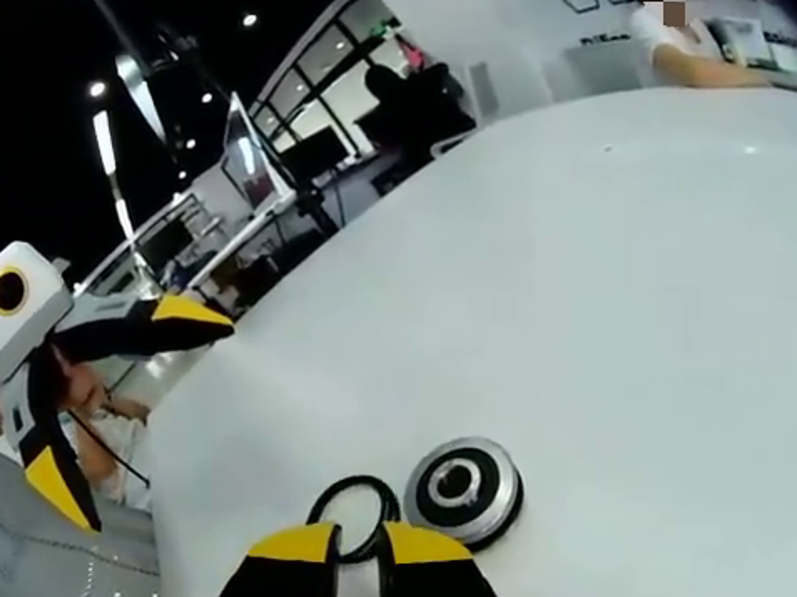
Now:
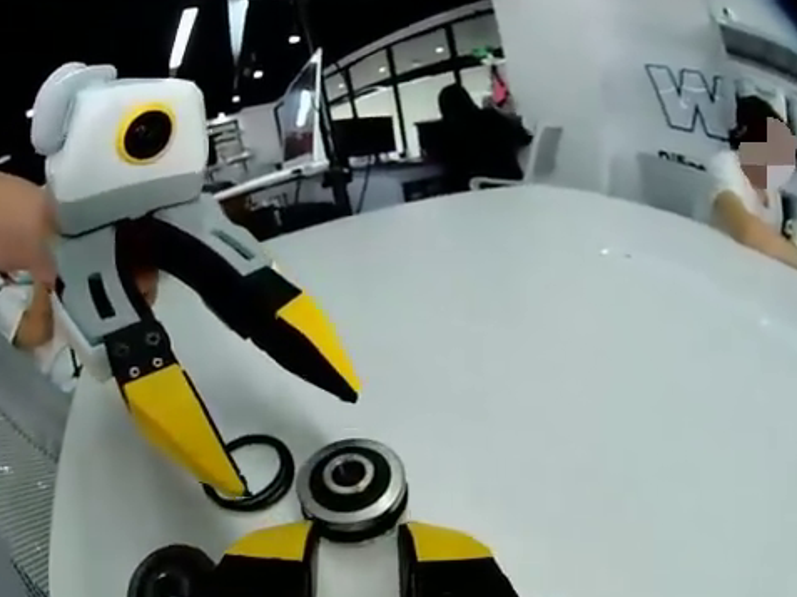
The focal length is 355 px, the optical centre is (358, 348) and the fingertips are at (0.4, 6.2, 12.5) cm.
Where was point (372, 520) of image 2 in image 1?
[499, 521]
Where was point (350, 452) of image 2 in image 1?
[448, 459]
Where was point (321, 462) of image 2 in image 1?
[422, 480]
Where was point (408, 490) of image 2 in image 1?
[520, 478]
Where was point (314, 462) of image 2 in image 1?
[415, 483]
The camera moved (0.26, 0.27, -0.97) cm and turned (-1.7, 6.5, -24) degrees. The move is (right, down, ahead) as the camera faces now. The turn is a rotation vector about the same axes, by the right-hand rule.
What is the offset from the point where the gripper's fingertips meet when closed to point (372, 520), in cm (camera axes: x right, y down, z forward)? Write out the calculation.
In image 1: (499, 521)
Lens distortion: too large to triangulate
Depth by eye ≈ 11.4 cm
Right of the camera ≈ 0.5 cm
Down from the camera ≈ 6.0 cm
Offset = (right, down, depth) − fingertips = (0.5, 6.0, 11.4) − (0.4, 6.2, 12.5) = (0.1, -0.2, -1.1) cm
Would the fingertips close on that exact spot? yes
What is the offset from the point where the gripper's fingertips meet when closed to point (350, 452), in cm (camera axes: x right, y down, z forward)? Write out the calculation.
In image 1: (448, 459)
Lens distortion: too large to triangulate
Depth by eye ≈ 13.8 cm
Right of the camera = (x − centre x) × depth ÷ focal length = (350 − 358) × 13.8 ÷ 355 = -0.3 cm
Down from the camera = (y − centre y) × depth ÷ focal length = (452 − 348) × 13.8 ÷ 355 = 4.0 cm
Offset = (right, down, depth) − fingertips = (-0.3, 4.0, 13.8) − (0.4, 6.2, 12.5) = (-0.7, -2.2, 1.3) cm
Would the fingertips close on that exact spot? no
